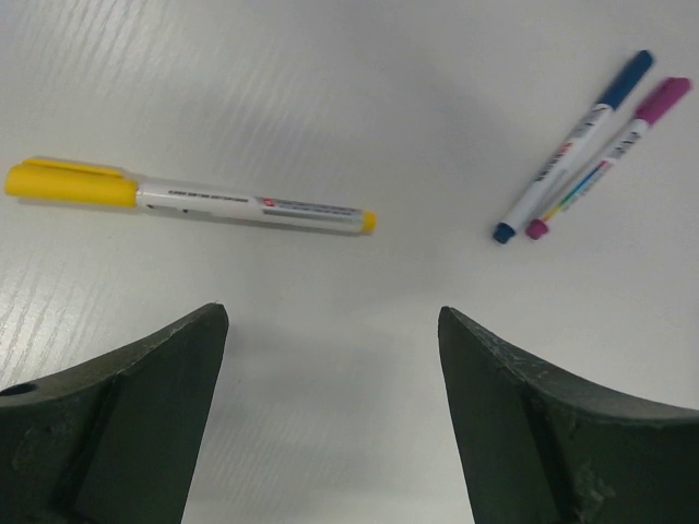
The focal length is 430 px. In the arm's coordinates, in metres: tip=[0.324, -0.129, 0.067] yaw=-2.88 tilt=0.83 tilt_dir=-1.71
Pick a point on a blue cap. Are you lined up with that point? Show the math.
Blue cap: pixel (639, 64)
Where the gripper would land, going straight down: (306, 291)
Offset right in the picture ≈ 0.193 m
Offset up in the picture ≈ 0.120 m
Picture right, in the arm's axes = (cos(yaw), sin(yaw)) = (cos(-2.88), sin(-2.88)) = (-0.966, -0.259)
Picture up, in the arm's axes = (-sin(yaw), cos(yaw)) = (0.259, -0.966)
Move = offset right · picture right + offset up · picture up = 0.193 · (-0.966, -0.259) + 0.120 · (0.259, -0.966) = (-0.155, -0.166) m
New position = tip + move = (0.324, -0.129) + (-0.155, -0.166) = (0.169, -0.295) m
Distance to move = √((-0.155)² + (-0.166)²) = 0.227 m
Lined up (within 0.02 m)? 0.227 ≥ 0.02, so no
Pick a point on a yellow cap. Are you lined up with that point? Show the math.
Yellow cap: pixel (47, 179)
Where the gripper would land, going straight down: (306, 291)
Offset right in the picture ≈ -0.098 m
Offset up in the picture ≈ 0.050 m
Picture right, in the arm's axes = (cos(yaw), sin(yaw)) = (cos(-2.88), sin(-2.88)) = (-0.966, -0.259)
Picture up, in the arm's axes = (-sin(yaw), cos(yaw)) = (0.259, -0.966)
Move = offset right · picture right + offset up · picture up = -0.098 · (-0.966, -0.259) + 0.050 · (0.259, -0.966) = (0.108, -0.023) m
New position = tip + move = (0.324, -0.129) + (0.108, -0.023) = (0.432, -0.152) m
Distance to move = √(0.108² + (-0.023)²) = 0.110 m
Lined up (within 0.02 m)? 0.110 ≥ 0.02, so no
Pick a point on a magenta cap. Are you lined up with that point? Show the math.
Magenta cap: pixel (668, 93)
Where the gripper would land, going straight down: (306, 291)
Offset right in the picture ≈ 0.223 m
Offset up in the picture ≈ 0.108 m
Picture right, in the arm's axes = (cos(yaw), sin(yaw)) = (cos(-2.88), sin(-2.88)) = (-0.966, -0.259)
Picture up, in the arm's axes = (-sin(yaw), cos(yaw)) = (0.259, -0.966)
Move = offset right · picture right + offset up · picture up = 0.223 · (-0.966, -0.259) + 0.108 · (0.259, -0.966) = (-0.187, -0.162) m
New position = tip + move = (0.324, -0.129) + (-0.187, -0.162) = (0.137, -0.291) m
Distance to move = √((-0.187)² + (-0.162)²) = 0.247 m
Lined up (within 0.02 m)? 0.247 ≥ 0.02, so no
